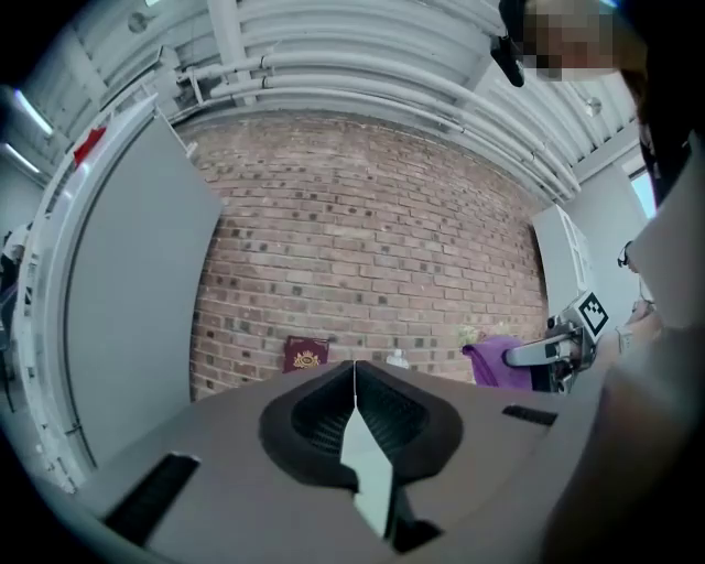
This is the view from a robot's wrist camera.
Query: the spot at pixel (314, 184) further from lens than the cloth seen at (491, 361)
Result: Yes
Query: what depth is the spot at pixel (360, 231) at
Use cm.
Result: 75.5cm
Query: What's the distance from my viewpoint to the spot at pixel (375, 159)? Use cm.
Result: 86.7cm
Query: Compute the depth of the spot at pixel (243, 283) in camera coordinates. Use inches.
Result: 25.3in
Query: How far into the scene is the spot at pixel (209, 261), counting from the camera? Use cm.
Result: 63.6cm
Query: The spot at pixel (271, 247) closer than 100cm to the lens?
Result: Yes
